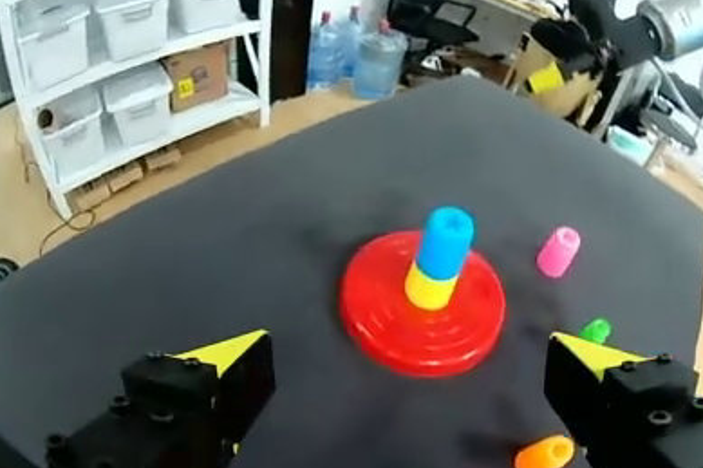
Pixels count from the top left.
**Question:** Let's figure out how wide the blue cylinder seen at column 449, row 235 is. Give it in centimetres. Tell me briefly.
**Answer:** About 4.0 cm.

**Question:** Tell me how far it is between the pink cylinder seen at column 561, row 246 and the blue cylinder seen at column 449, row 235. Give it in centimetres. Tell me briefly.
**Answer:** 19.8 cm

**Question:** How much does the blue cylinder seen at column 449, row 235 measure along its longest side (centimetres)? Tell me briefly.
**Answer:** Roughly 6.6 cm at its longest.

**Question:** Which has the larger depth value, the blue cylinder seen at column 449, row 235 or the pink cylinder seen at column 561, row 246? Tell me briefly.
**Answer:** The pink cylinder, by depth.

